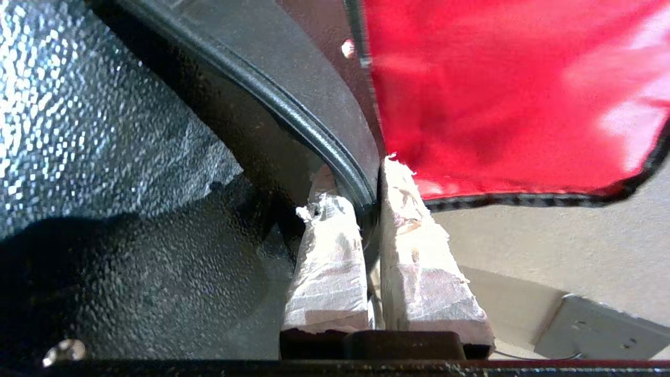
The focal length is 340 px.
<question>I'm checking: point 527,267 further than 30 centimeters from the camera? (yes/no)</question>
<answer>yes</answer>
<question>Which of point 576,340 or point 650,302 is the shorter distance from the camera?</question>
<answer>That would be point 650,302.</answer>
<question>whats closer to the camera point 498,264 or point 513,224</question>
<answer>It looks like point 513,224 is nearer.</answer>
